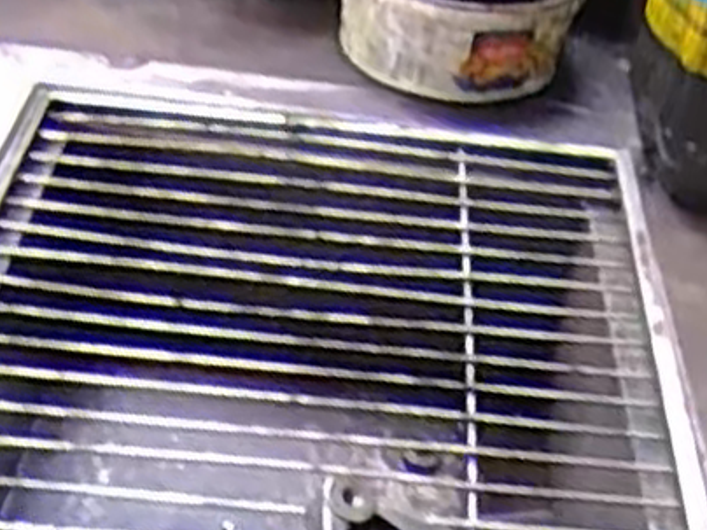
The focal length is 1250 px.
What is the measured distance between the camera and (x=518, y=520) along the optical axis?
65.2cm

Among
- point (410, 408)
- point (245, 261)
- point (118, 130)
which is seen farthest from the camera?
point (118, 130)

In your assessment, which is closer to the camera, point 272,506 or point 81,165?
point 272,506

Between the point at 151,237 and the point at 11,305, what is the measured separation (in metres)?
0.103

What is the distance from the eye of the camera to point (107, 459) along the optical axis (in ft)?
2.169

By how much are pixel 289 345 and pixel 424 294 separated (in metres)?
0.094

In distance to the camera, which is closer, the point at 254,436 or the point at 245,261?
the point at 254,436

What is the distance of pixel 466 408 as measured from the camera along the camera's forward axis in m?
0.702

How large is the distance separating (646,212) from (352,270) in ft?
0.706

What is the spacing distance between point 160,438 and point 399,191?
0.264m

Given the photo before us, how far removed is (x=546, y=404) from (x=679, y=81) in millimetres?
236

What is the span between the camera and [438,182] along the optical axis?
85.9 cm

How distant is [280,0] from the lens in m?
1.023

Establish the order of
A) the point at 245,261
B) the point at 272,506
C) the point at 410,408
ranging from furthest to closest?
the point at 245,261, the point at 410,408, the point at 272,506

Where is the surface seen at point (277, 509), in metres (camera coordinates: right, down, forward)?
(-0.037, 0.120, 0.629)

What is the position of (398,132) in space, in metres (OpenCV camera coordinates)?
(0.032, -0.097, 0.903)

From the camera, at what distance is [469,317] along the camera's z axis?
0.760m

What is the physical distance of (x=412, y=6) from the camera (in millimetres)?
891

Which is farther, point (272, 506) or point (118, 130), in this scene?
point (118, 130)

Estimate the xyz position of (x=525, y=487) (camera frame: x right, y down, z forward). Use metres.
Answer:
(0.092, 0.118, 0.667)

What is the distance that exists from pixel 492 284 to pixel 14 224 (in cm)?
29.9

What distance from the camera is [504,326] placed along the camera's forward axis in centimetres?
75.6

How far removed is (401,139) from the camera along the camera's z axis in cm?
89.1
